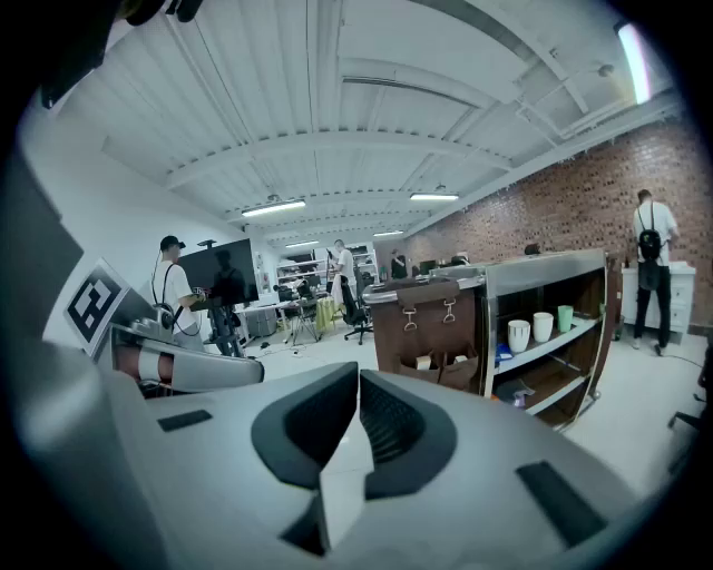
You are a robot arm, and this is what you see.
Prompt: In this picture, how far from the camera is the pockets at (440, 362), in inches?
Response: Measured from the camera, the pockets at (440, 362) is 15.5 in away.

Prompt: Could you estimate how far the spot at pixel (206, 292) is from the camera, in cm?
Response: The camera is separated from the spot at pixel (206, 292) by 163.4 cm.

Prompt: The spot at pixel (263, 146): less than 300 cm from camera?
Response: yes

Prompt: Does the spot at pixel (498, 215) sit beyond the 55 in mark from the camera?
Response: yes

